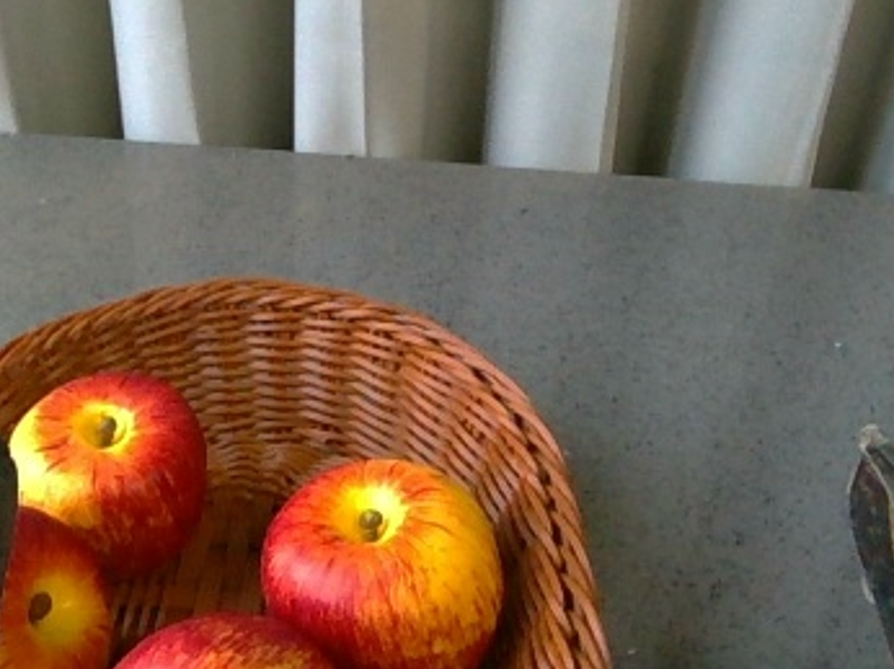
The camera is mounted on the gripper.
How far are the fingers' ends from the red-yellow apples located at (386, 572)? Reply in plain English.
Answer:
Measured at the fingertips, my distance to the red-yellow apples located at (386, 572) is 20.0 cm.
